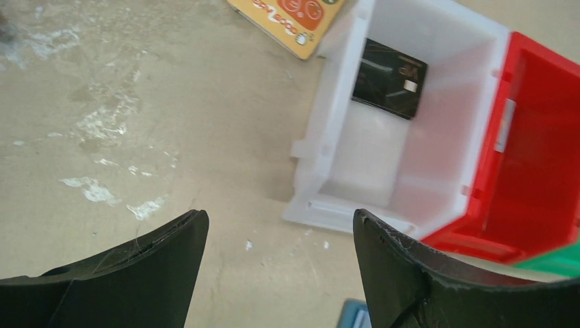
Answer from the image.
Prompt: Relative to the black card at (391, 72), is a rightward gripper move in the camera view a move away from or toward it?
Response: toward

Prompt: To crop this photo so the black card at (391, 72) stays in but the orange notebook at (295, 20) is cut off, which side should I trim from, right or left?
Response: left

